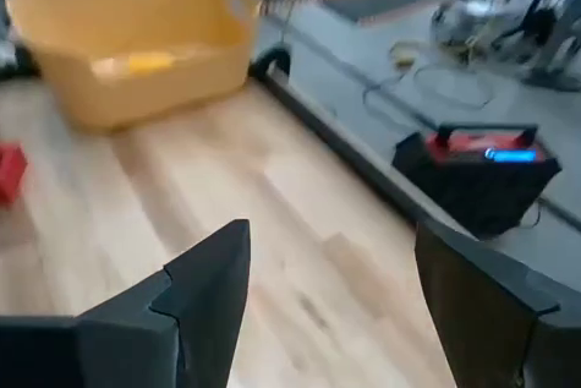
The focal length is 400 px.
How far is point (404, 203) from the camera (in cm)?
43.1
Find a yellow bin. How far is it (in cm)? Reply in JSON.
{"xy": [137, 39], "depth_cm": 59.5}
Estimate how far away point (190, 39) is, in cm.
63.5
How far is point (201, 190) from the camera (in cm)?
43.1
